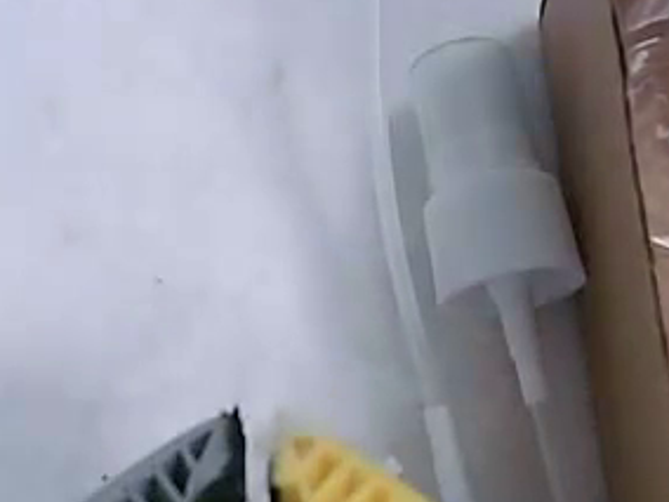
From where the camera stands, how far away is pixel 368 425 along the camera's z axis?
170 mm

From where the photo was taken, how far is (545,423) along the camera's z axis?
0.551 feet

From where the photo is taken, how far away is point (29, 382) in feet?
0.567

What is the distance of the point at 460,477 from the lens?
0.166 meters

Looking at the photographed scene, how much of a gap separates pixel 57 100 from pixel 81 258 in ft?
0.098

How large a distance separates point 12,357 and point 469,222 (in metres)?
0.078

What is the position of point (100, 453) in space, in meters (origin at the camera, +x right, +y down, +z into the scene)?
(-0.037, 0.032, 0.169)

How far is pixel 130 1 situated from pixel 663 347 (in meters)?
0.117

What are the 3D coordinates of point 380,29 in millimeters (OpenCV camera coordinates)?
(8, -40, 193)

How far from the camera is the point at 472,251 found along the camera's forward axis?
0.526 ft

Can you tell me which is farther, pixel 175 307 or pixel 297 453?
pixel 175 307

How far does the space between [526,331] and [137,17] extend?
90 mm

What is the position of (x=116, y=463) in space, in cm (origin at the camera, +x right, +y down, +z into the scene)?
(-3.5, 3.4, 16.8)

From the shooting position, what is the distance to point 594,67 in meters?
0.150

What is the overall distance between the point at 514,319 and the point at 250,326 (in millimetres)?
43

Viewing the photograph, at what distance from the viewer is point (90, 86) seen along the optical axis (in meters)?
0.190

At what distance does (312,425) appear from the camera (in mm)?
170

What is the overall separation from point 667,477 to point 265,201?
0.083 meters

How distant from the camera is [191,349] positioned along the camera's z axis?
174 mm
